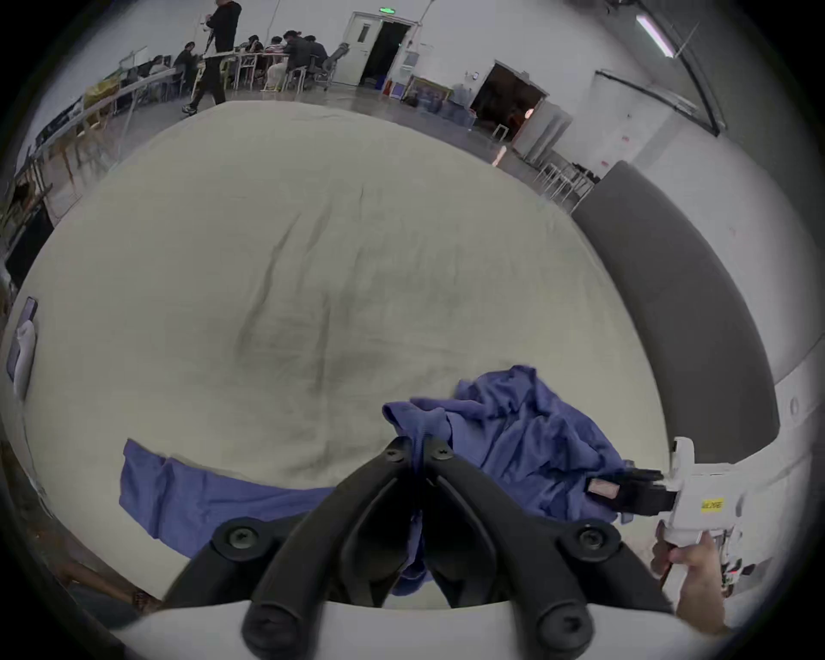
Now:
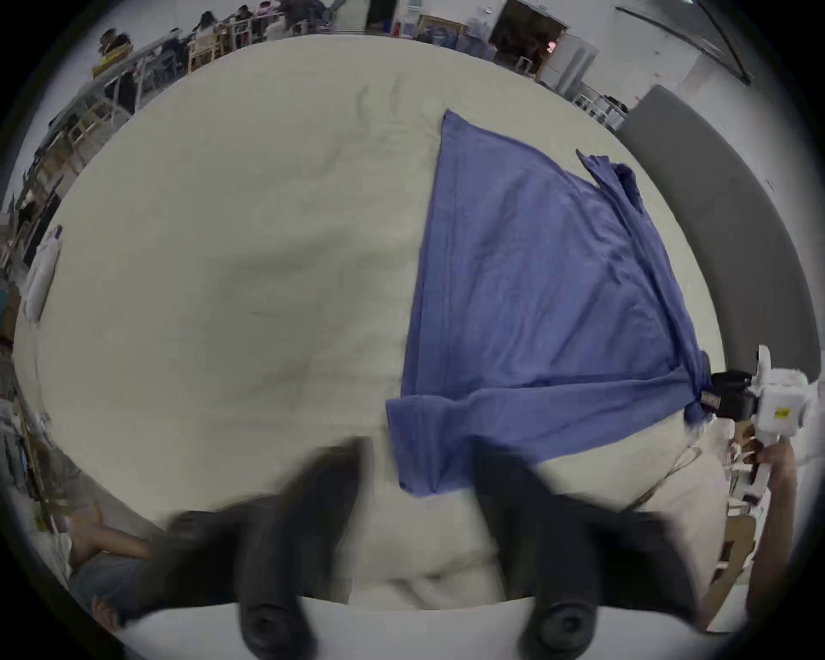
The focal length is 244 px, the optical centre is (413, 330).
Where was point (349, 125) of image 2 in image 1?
[252, 303]
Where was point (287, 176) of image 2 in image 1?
[199, 374]
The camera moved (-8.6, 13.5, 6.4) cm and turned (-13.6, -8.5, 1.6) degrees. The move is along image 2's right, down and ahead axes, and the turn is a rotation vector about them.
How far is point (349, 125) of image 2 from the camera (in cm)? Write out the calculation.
Same point in image 1: (252, 303)
Lens distortion: too large to triangulate
Depth ≈ 19.9 cm
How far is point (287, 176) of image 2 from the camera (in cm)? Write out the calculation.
Same point in image 1: (199, 374)
Lens distortion: too large to triangulate
Depth ≈ 16.5 cm
